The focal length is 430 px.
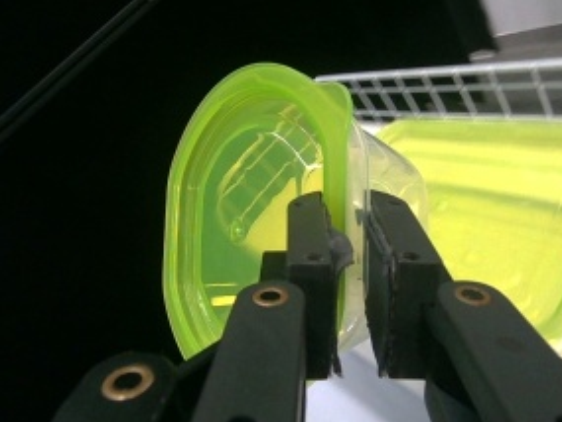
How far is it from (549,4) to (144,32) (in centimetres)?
144.9

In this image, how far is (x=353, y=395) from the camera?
446mm

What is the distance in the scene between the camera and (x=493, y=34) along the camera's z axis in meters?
1.74

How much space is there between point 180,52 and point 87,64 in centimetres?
22.0

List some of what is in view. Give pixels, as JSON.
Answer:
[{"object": "basket", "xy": [529, 79]}, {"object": "tub", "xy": [255, 204]}]

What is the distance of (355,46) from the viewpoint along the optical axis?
1345 mm

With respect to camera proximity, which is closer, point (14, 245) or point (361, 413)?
point (361, 413)

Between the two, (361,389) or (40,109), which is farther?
(40,109)

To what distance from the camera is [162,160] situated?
3.709 feet

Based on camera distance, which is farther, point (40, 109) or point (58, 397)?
point (58, 397)

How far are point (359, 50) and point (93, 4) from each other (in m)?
0.77

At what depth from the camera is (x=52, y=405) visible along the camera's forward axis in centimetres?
112.0

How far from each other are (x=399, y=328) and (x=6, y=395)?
4.160ft

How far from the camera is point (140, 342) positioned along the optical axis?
1.21 m

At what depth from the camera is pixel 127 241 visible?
1.13 metres

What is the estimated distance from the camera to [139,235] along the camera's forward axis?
3.742 ft

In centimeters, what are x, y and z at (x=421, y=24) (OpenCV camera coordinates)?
(43.5, -57.8, 128.9)

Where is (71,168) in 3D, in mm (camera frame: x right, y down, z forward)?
(-491, -101, 1037)
